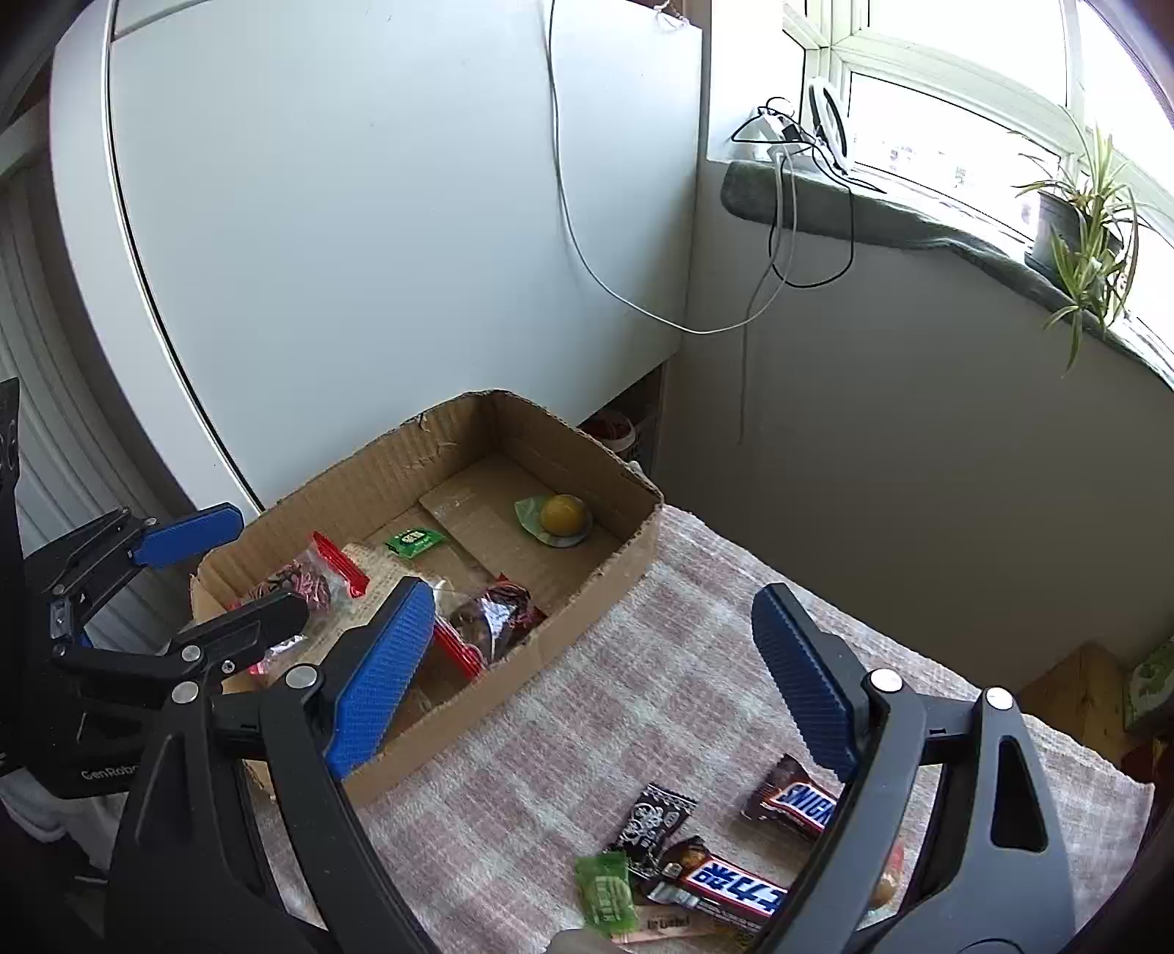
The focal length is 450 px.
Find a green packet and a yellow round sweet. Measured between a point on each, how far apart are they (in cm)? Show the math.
Green packet: at (413, 541), depth ≈ 26.7 cm
Yellow round sweet: at (564, 514), depth ≈ 28.5 cm
Difference across the image ≈ 9.7 cm
Depth difference = 28.5 − 26.7 = 1.8 cm
Straight-line distance = √(difference across the image² + depth difference²) = √(9.7² + 1.8²) = 9.9 cm
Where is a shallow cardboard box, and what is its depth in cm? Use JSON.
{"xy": [454, 468], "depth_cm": 33.2}
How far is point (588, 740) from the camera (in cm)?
20.3
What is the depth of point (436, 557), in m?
0.281
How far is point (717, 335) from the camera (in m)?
0.644
